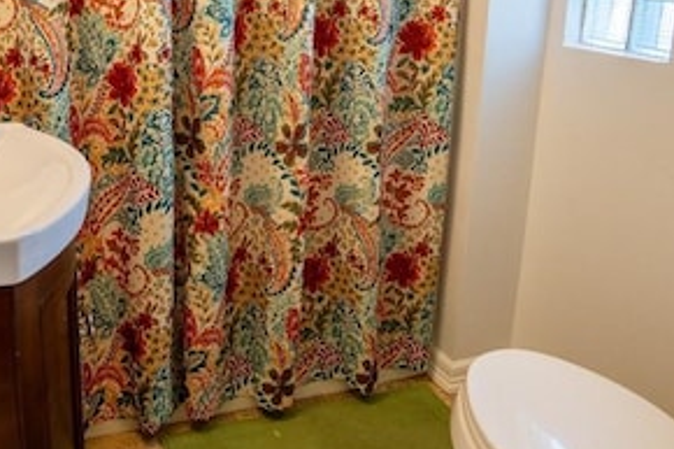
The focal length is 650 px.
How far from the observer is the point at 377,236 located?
1.92 metres

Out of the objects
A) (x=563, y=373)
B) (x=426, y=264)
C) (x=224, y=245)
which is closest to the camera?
(x=563, y=373)

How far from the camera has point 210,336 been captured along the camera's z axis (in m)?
1.78

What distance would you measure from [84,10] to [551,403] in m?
1.29

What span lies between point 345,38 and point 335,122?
0.24 m

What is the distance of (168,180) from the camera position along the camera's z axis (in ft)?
5.17

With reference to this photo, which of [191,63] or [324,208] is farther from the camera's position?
[324,208]

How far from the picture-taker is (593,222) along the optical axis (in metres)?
1.80

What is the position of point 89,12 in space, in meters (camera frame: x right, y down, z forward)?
(-0.58, -0.50, 1.41)

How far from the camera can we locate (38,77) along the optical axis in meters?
1.39

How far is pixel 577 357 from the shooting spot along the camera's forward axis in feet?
6.35

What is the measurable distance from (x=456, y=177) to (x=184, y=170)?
0.80 meters

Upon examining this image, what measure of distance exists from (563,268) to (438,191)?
39 centimetres

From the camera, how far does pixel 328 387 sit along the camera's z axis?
212 cm

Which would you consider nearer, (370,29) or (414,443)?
(370,29)

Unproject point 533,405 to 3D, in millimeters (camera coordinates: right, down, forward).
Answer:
(357, 324, 1333)

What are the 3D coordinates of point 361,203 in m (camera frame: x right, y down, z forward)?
(0.06, -0.07, 1.85)

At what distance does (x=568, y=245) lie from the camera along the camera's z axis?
6.21ft

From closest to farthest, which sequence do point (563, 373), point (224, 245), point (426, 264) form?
point (563, 373) → point (224, 245) → point (426, 264)

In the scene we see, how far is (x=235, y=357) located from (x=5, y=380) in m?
1.10

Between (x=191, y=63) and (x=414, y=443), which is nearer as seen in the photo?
(x=191, y=63)

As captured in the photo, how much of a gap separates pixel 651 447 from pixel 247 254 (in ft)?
3.35

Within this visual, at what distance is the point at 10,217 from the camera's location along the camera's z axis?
1095mm
